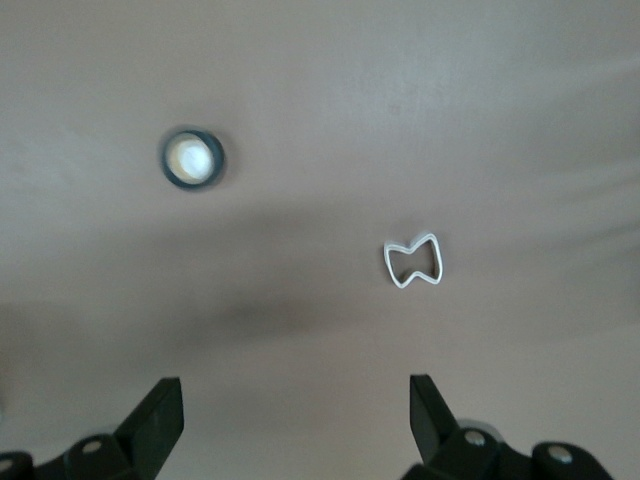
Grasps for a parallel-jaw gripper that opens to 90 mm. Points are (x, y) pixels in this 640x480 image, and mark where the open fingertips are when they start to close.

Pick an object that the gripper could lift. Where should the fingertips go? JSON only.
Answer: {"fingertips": [[188, 118], [201, 201]]}

